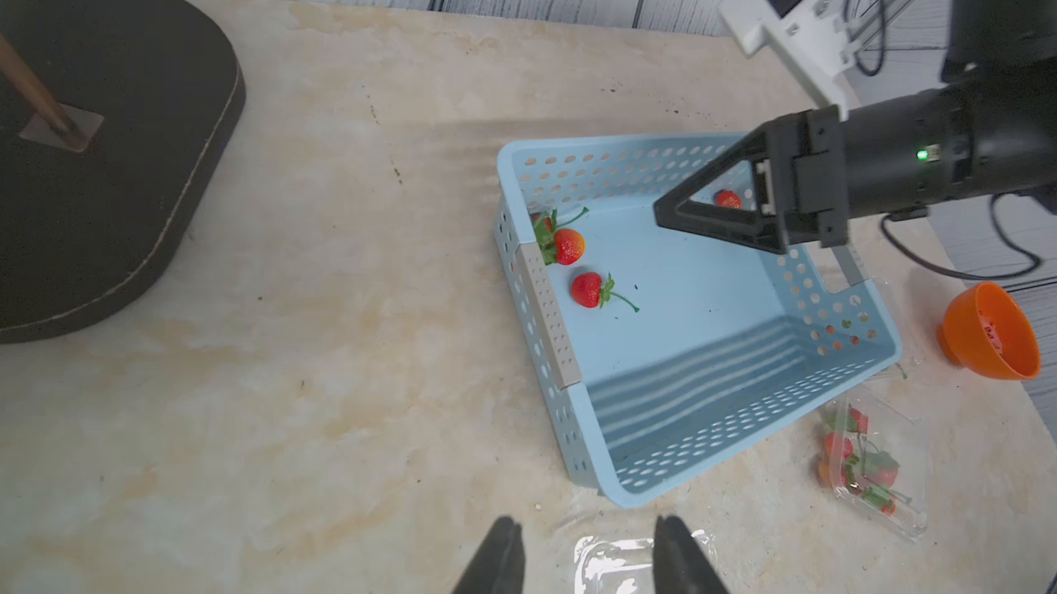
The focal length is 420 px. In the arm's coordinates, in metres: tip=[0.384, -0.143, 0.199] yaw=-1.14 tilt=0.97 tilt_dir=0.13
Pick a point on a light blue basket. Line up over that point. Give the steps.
Light blue basket: at (673, 384)
Going straight down, the gripper lands at: (452, 505)
Error right in the picture ≈ 0.162 m
Error up in the picture ≈ 0.079 m
Picture right, in the arm's axes = (cos(yaw), sin(yaw)) = (cos(-1.14), sin(-1.14)) = (0.418, -0.909)
Picture up, in the arm's axes = (-sin(yaw), cos(yaw)) = (0.909, 0.418)
Move = error right × picture right + error up × picture up = 0.162 × (0.418, -0.909) + 0.079 × (0.909, 0.418) = (0.140, -0.114) m
Target = tip + move = (0.384, -0.143) + (0.140, -0.114) = (0.524, -0.257) m
Length of the move = √(0.140² + (-0.114)²) = 0.181 m
Lined up before moving (within 0.02 m)? 0.181 ≥ 0.02, so no
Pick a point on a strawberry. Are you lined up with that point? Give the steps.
Strawberry: at (590, 288)
Going straight down, the gripper lands at: (452, 505)
Error right in the picture ≈ 0.082 m
Error up in the picture ≈ 0.136 m
Picture right, in the arm's axes = (cos(yaw), sin(yaw)) = (cos(-1.14), sin(-1.14)) = (0.418, -0.909)
Picture up, in the arm's axes = (-sin(yaw), cos(yaw)) = (0.909, 0.418)
Move = error right × picture right + error up × picture up = 0.082 × (0.418, -0.909) + 0.136 × (0.909, 0.418) = (0.158, -0.018) m
Target = tip + move = (0.384, -0.143) + (0.158, -0.018) = (0.542, -0.161) m
Length of the move = √(0.158² + (-0.018)²) = 0.159 m
Lined up (within 0.02 m)? 0.159 ≥ 0.02, so no
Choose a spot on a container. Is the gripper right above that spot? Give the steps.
Container: at (876, 454)
Going straight down, the gripper lands at: (452, 505)
Error right in the picture ≈ 0.367 m
Error up in the picture ≈ 0.034 m
Picture right, in the arm's axes = (cos(yaw), sin(yaw)) = (cos(-1.14), sin(-1.14)) = (0.418, -0.909)
Picture up, in the arm's axes = (-sin(yaw), cos(yaw)) = (0.909, 0.418)
Move = error right × picture right + error up × picture up = 0.367 × (0.418, -0.909) + 0.034 × (0.909, 0.418) = (0.184, -0.319) m
Target = tip + move = (0.384, -0.143) + (0.184, -0.319) = (0.568, -0.462) m
Length of the move = √(0.184² + (-0.319)²) = 0.368 m
Lined up (within 0.02 m)? 0.368 ≥ 0.02, so no
